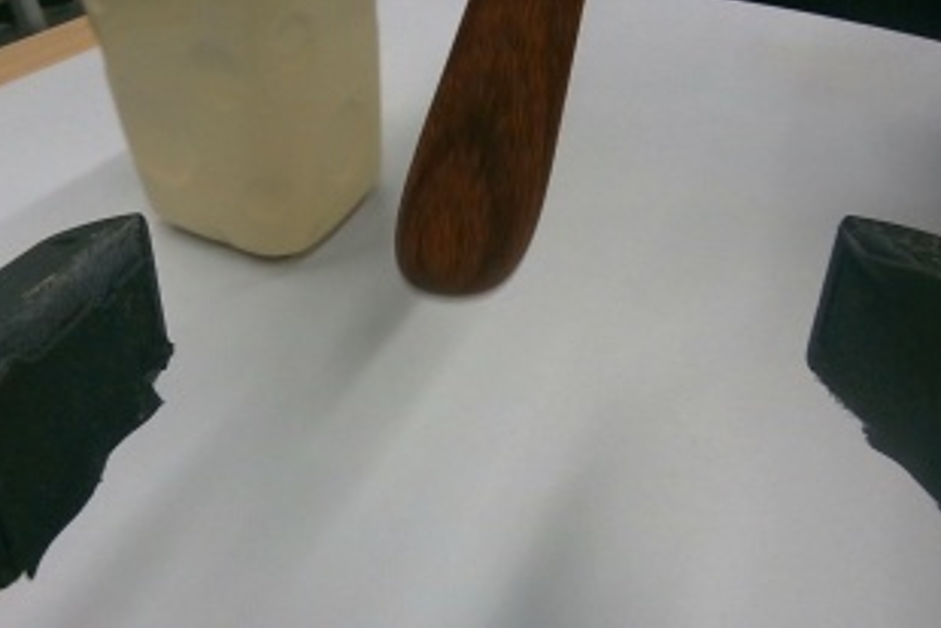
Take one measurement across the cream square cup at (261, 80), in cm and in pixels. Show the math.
True size ≈ 9.6 cm
Opposite edges: (111, 86), (378, 77)
Size in the image = √((378 − 111)² + (86 − 77)²) = 267 px
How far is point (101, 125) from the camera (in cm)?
34.7
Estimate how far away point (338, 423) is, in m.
0.206
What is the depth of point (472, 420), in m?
0.208
